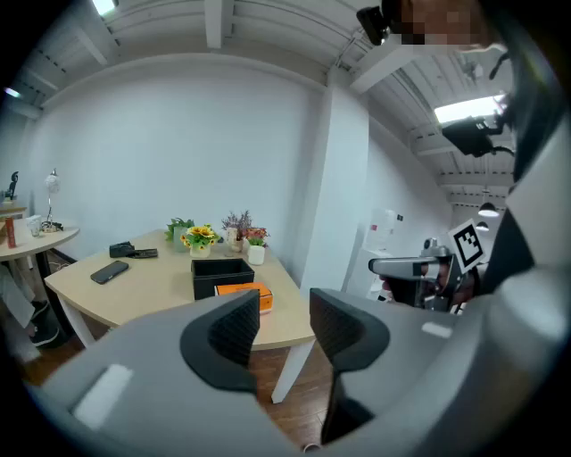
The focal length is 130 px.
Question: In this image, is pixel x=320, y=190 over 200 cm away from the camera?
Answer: No

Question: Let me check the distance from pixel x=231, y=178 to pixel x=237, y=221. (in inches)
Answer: 20.8 in

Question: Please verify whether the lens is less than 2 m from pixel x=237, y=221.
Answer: Yes

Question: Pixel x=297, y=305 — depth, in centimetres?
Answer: 44.5 cm

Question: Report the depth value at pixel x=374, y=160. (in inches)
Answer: 61.9 in

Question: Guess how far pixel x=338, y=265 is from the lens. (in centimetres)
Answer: 128.3 cm

